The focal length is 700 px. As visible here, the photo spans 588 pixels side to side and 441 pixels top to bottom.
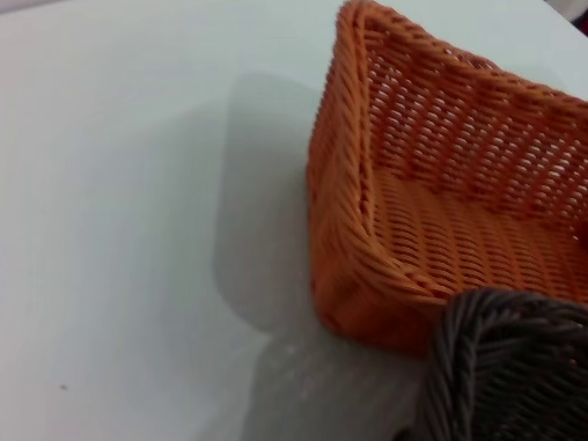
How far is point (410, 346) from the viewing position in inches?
16.25

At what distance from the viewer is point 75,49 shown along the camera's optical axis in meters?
0.484

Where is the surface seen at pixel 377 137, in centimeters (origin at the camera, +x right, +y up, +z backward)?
(6.1, 6.1, -51.6)

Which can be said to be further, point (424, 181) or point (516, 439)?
point (424, 181)

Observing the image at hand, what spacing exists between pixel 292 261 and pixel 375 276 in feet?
0.397

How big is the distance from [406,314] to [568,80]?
52.2 centimetres

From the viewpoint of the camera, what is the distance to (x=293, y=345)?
0.415m

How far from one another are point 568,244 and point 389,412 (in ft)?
0.795

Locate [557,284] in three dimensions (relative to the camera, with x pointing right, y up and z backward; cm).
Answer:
(19.5, -4.7, -53.1)

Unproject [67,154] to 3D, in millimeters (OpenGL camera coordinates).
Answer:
(-137, 40, -427)

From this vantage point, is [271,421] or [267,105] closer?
[271,421]

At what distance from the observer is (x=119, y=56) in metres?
0.499

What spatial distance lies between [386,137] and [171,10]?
197 mm

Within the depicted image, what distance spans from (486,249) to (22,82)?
339 mm

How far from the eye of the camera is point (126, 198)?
1.403 feet

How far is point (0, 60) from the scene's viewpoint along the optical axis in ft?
1.472

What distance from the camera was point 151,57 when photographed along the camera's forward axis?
512 millimetres

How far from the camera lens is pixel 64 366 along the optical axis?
1.150ft

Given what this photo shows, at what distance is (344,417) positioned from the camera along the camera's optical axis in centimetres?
40.0

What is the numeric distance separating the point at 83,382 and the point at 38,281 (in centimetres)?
6.1
